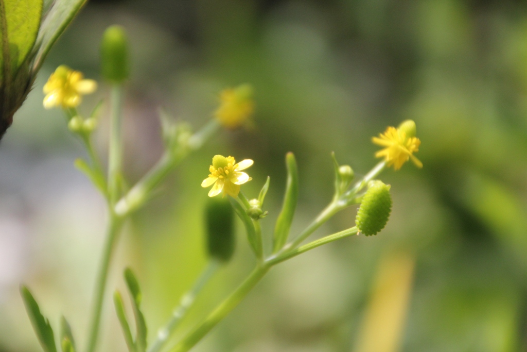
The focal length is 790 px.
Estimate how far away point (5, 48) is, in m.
0.100
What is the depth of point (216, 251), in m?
0.129
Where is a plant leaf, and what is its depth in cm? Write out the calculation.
Position in the image: (286, 204)
Edges: (279, 249), (294, 155)
Size in the image = sqrt((294 - 279)^2 + (249 - 155)^2) = 95 px
Physical size: about 1.3 cm
Distance from the camera = focal length * physical size / size in the image = 790 * 1.3 / 95 = 10.8 cm
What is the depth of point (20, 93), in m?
0.103
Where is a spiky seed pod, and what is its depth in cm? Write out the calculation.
Position in the image: (220, 228)
Edges: (217, 197), (222, 261)
Size in the image = sqrt((222 - 217)^2 + (261 - 197)^2) = 64 px
Physical size: about 1.0 cm
Distance from the camera = focal length * physical size / size in the image = 790 * 1.0 / 64 = 12.3 cm
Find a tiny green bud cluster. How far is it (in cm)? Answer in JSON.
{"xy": [374, 208], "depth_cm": 10.4}
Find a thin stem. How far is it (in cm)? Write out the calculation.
Position in the image: (115, 144)
Edges: (113, 203), (117, 84)
Size in the image = sqrt((117 - 113)^2 + (203 - 84)^2) = 119 px
Physical size: about 2.0 cm
Distance from the camera = focal length * physical size / size in the image = 790 * 2.0 / 119 = 13.3 cm
